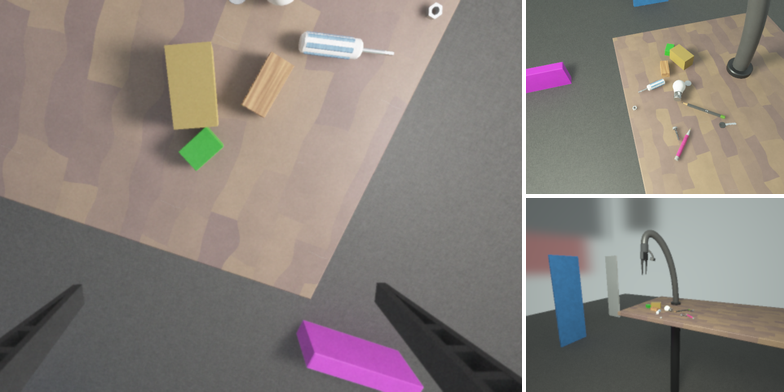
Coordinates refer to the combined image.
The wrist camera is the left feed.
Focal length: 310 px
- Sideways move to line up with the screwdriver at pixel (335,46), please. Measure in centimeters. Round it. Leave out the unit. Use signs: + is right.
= 11
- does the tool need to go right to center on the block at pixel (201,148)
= No.
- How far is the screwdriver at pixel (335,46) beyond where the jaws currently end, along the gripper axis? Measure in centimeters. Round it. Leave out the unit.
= 25
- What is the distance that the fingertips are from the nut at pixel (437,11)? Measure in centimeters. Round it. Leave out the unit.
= 39
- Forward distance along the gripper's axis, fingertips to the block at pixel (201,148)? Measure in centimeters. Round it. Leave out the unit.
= 25
